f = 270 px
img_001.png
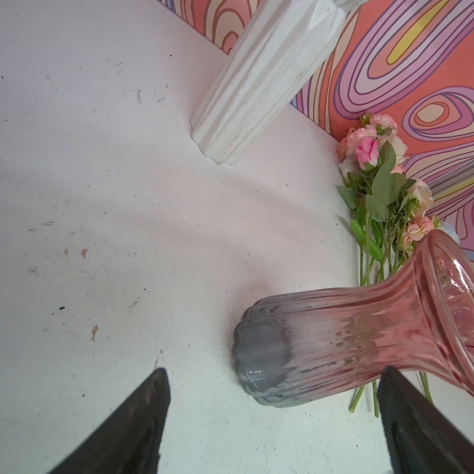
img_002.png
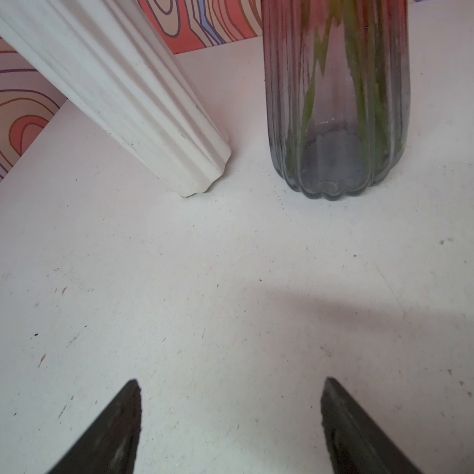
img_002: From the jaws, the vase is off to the right as seen in the photo.
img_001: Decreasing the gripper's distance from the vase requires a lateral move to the right.
